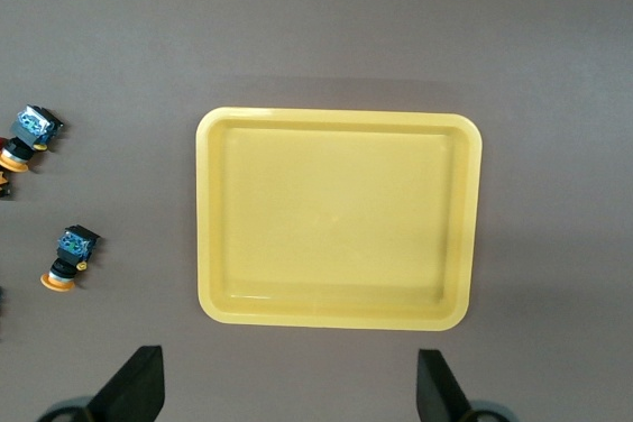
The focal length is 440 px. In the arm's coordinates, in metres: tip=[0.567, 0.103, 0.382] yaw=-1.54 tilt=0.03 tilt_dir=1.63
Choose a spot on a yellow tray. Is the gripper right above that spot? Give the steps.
Yellow tray: at (337, 214)
Where the gripper would land: (323, 211)
Error right in the image ≈ 0.018 m
Error up in the image ≈ -0.004 m
Image right, in the arm's axes = (cos(yaw), sin(yaw)) = (cos(-1.54), sin(-1.54)) = (0.031, -1.000)
Image up, in the arm's axes = (-sin(yaw), cos(yaw)) = (1.000, 0.031)
Move = error right × image right + error up × image up = 0.018 × (0.031, -1.000) + (-0.004) × (1.000, 0.031) = (-0.003, -0.018) m
Target = tip + move = (0.567, 0.103) + (-0.003, -0.018) = (0.564, 0.085) m
Length of the move = √((-0.003)² + (-0.018)²) = 0.018 m
Lined up (within 0.02 m)? 0.018 < 0.02, so yes
